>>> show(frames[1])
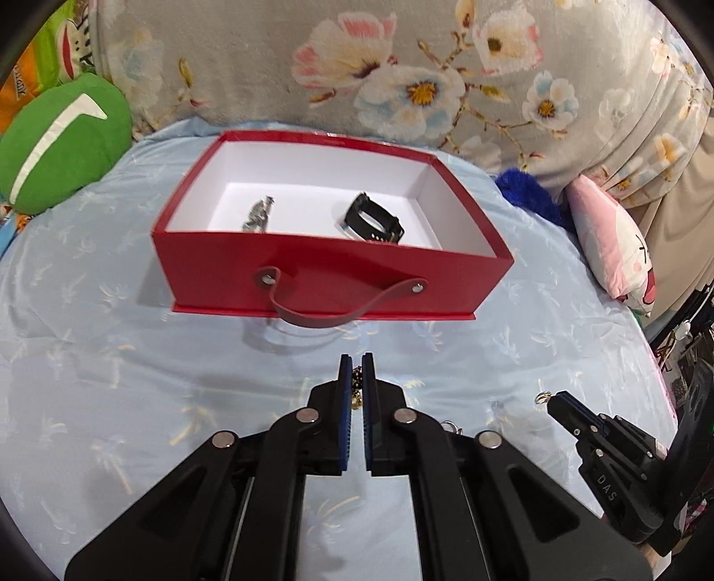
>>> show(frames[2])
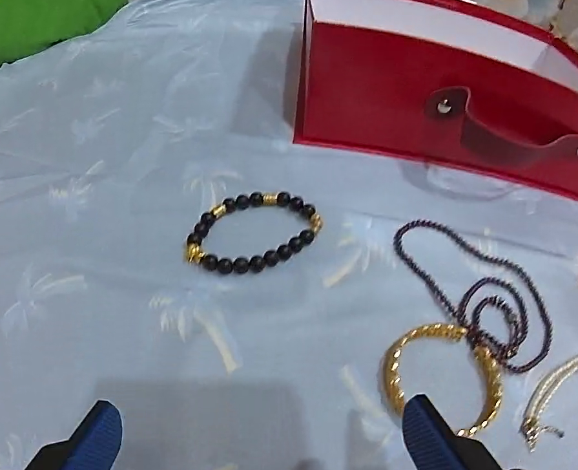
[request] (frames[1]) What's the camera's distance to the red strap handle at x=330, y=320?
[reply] 7.9 in.
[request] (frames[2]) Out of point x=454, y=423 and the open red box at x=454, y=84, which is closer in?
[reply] Point x=454, y=423.
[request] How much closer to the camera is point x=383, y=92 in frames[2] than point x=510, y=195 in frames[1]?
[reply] 11.2 in.
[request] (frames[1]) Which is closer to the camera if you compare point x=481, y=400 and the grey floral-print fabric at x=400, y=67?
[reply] Point x=481, y=400.
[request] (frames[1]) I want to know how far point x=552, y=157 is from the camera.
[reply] 20.1 in.
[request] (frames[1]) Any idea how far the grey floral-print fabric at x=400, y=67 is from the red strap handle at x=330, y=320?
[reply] 19.5 in.
